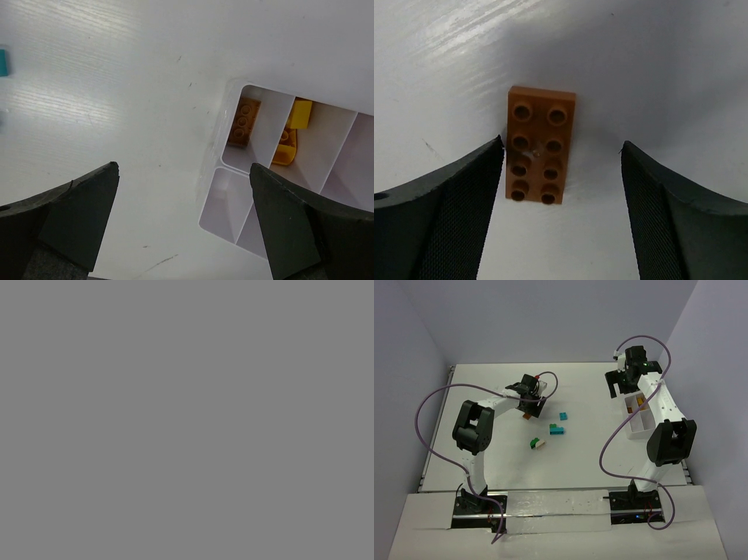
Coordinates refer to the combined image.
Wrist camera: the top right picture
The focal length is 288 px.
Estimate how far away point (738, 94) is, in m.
0.138
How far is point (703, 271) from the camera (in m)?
0.061
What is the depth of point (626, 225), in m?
0.176
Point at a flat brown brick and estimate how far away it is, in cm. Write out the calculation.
Pixel: (540, 145)
Opposite edges: (506, 142), (570, 149)
Apparent size = sqrt((570 - 506)^2 + (149 - 142)^2) = 64 px
Physical size: about 3.2 cm
Distance from the camera = focal length * physical size / apparent size = 288 * 3.2 / 64 = 14.4 cm
